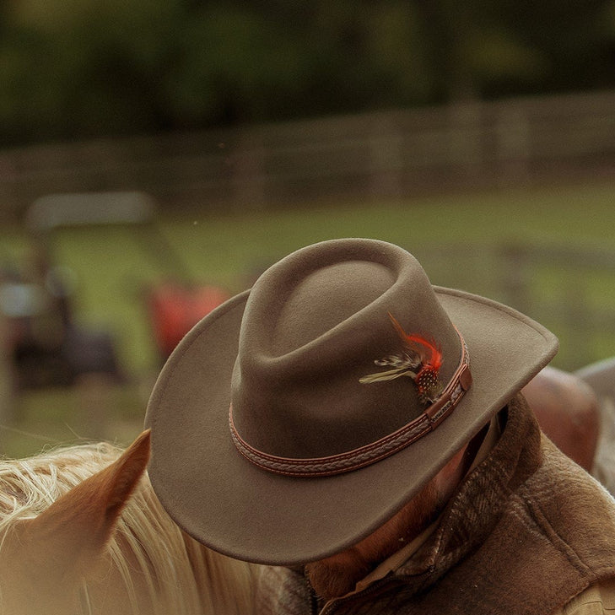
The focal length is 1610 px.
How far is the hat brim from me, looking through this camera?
It's roughly 4 ft from the lens.
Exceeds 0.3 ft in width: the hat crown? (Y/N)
Y
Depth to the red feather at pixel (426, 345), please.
4 ft or so.
